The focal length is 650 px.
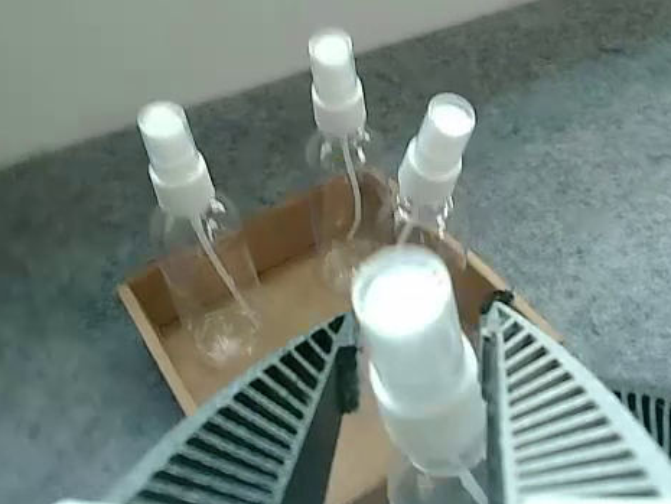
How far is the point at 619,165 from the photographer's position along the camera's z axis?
423mm

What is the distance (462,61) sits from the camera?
1.684 ft

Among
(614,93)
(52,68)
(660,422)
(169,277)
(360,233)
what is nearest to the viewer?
(660,422)

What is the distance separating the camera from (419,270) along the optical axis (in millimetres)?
112

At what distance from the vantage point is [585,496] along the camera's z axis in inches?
3.02

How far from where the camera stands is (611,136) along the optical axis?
44.4cm

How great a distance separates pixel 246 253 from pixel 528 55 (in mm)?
328

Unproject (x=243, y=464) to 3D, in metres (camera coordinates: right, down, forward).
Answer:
(-0.013, 0.030, 0.094)

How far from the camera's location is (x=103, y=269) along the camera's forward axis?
15.24 inches

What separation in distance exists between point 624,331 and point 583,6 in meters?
0.35

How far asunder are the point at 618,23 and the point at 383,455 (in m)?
0.44

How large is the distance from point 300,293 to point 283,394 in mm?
256

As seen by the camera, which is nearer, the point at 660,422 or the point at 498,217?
the point at 660,422

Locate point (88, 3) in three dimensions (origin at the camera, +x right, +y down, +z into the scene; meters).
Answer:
(-0.153, -0.154, 0.412)

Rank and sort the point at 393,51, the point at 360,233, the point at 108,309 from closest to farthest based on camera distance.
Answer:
the point at 360,233 → the point at 108,309 → the point at 393,51

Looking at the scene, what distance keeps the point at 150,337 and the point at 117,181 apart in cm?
16.9

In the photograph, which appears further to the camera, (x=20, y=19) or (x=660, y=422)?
(x=20, y=19)

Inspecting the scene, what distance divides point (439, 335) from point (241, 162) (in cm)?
34.3

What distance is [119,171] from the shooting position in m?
0.44

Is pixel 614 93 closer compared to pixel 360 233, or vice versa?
pixel 360 233

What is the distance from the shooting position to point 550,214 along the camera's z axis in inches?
15.65

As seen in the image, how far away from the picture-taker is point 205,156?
1.472ft

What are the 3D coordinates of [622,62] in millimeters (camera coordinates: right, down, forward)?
(228, -150, 502)
